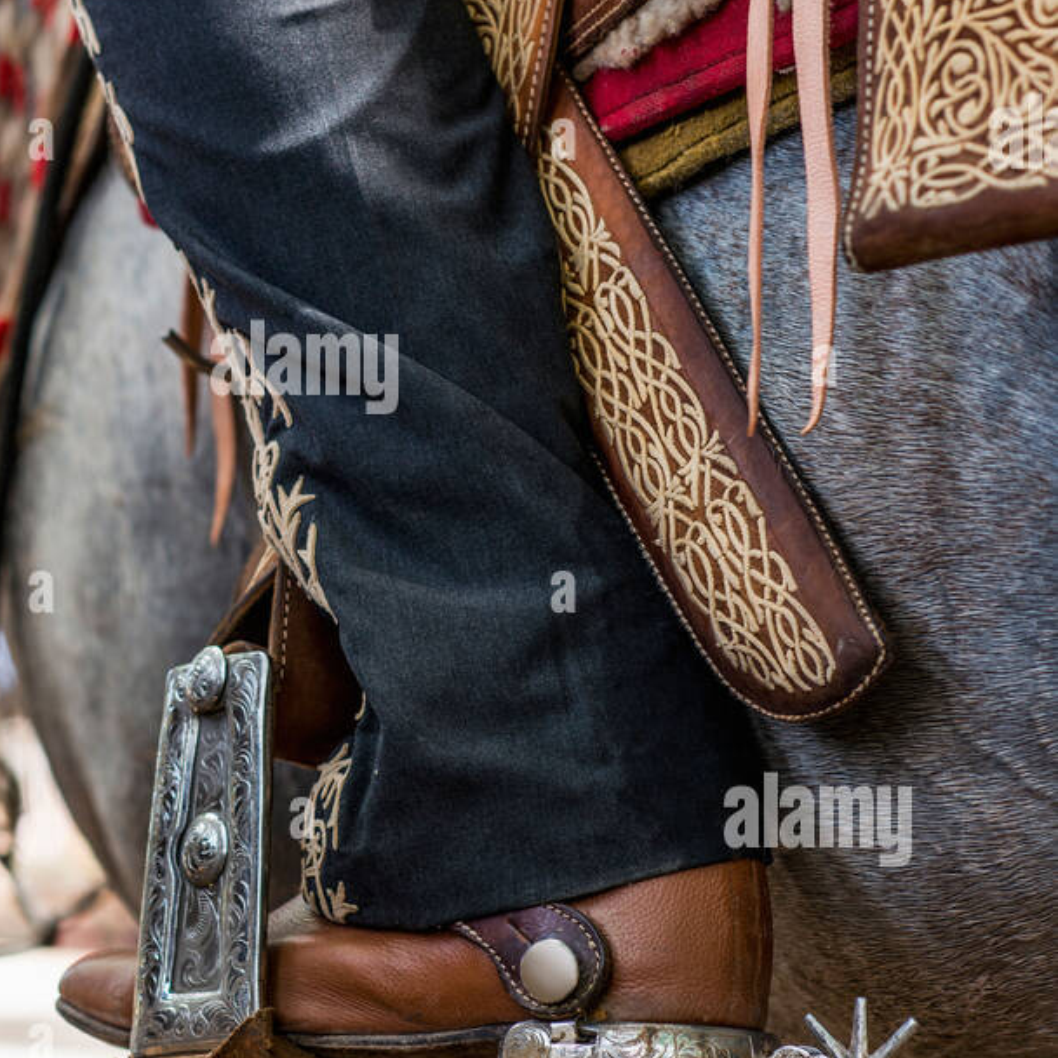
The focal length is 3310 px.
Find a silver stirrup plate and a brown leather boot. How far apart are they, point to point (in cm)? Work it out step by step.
Silver stirrup plate: pixel (207, 860), depth ≈ 138.5 cm
Brown leather boot: pixel (503, 977), depth ≈ 130.9 cm
Gap in the image plane ≈ 12.4 cm
Depth gap = 138.5 − 130.9 = 7.6 cm
Distance = √(gap in the image plane² + depth gap²) = √(12.4² + 7.6²) = 14.5 cm
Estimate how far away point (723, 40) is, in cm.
126.4
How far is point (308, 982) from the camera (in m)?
1.345
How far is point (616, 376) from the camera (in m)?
1.315
